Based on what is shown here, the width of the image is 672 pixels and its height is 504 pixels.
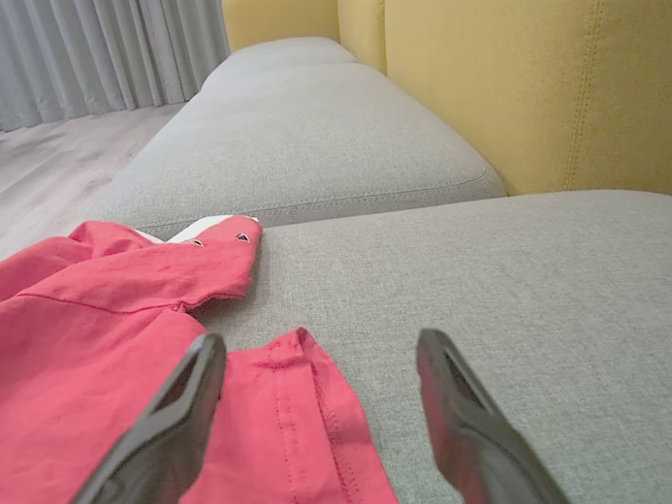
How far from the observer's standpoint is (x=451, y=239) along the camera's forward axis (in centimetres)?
36.1

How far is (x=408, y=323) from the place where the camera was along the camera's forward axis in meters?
0.264

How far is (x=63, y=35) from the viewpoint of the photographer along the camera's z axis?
126.60 inches

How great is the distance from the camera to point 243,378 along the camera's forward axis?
0.215 meters

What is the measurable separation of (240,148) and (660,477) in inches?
24.52

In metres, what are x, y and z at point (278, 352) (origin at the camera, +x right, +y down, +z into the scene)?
(-0.027, 0.048, 0.224)

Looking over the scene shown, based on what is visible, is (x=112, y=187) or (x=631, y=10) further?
(x=112, y=187)

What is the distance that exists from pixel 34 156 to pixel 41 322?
2.777m

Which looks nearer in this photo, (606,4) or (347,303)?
(347,303)

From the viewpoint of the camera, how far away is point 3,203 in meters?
1.866

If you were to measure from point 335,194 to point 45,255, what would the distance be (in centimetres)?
35.4

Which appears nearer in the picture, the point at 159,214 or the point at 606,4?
the point at 606,4

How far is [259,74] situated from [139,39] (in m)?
2.371

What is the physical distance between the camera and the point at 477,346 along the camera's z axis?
24.2 centimetres

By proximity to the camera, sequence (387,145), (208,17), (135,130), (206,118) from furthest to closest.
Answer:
(208,17), (135,130), (206,118), (387,145)

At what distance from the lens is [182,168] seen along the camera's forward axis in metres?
0.666

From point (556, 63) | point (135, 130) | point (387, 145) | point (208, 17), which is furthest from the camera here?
point (208, 17)

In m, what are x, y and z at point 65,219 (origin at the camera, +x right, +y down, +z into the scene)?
(-0.929, -0.112, 1.621)

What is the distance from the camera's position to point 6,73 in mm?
3259

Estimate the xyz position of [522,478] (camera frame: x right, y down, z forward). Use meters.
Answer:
(0.028, 0.034, 0.070)

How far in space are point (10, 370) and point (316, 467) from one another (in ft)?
0.506

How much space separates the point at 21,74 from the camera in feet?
10.778

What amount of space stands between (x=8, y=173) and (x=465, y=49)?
233.4 cm
